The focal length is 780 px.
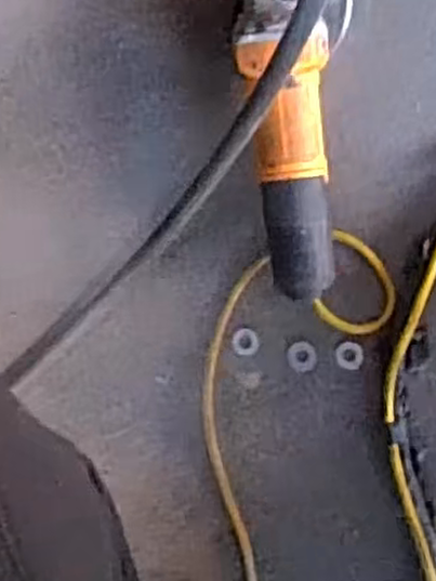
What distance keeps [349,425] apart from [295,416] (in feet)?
0.159

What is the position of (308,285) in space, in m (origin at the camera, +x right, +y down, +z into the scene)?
(0.074, -0.005, 0.635)

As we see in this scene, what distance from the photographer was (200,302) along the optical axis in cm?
69.7

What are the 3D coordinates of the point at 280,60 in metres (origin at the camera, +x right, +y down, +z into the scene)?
(0.039, -0.144, 0.485)

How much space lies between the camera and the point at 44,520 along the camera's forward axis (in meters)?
0.448

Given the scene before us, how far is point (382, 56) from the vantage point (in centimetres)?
65.9

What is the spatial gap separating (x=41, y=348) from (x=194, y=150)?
22.8 centimetres

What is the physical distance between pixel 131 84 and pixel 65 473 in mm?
381

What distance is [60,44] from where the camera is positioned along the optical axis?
726mm

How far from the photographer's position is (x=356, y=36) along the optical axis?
26.00 inches

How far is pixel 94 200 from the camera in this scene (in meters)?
0.719

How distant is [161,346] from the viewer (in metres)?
0.709

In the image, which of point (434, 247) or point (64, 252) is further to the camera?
point (64, 252)

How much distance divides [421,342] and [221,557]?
10.33 inches

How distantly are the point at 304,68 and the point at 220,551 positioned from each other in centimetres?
42.2

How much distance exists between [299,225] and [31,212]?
10.41 inches

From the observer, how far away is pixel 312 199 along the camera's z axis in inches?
24.48

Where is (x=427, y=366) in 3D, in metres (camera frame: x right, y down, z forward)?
(0.177, 0.064, 0.651)

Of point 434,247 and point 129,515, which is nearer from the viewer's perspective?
point 434,247

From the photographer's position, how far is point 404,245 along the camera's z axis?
0.664 meters

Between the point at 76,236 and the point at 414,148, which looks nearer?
the point at 414,148
